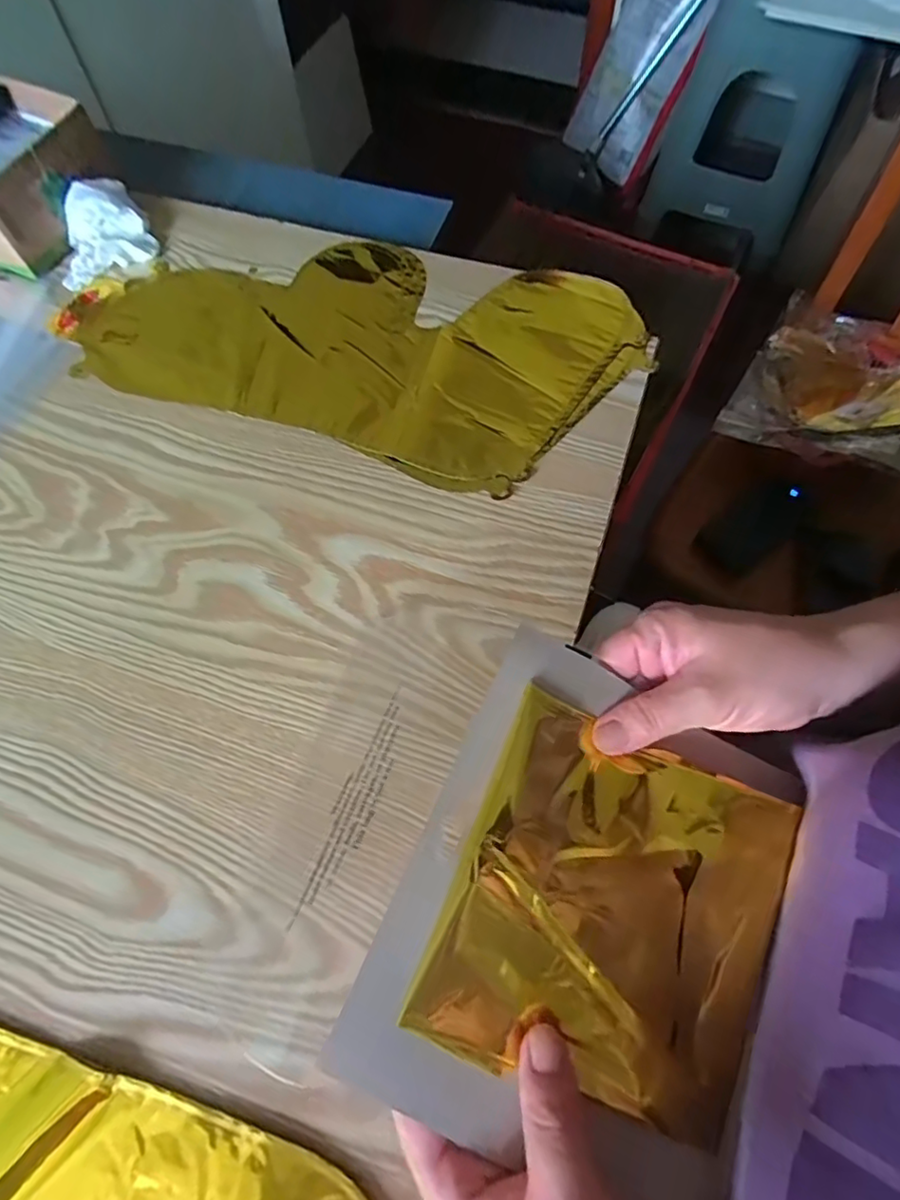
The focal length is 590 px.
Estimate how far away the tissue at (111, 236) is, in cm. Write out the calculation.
Edges: (75, 180), (75, 294)
Actual size: about 9.5 cm
Apparent size = 294 - 180 = 114 px
Depth = focal length * actual size / apparent size = 590 * 9.5 / 114 = 49.2 cm
